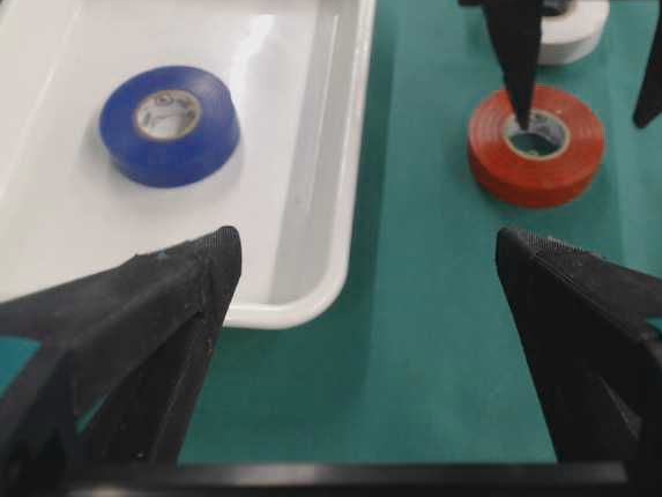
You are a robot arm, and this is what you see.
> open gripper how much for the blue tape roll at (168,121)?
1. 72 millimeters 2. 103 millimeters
1
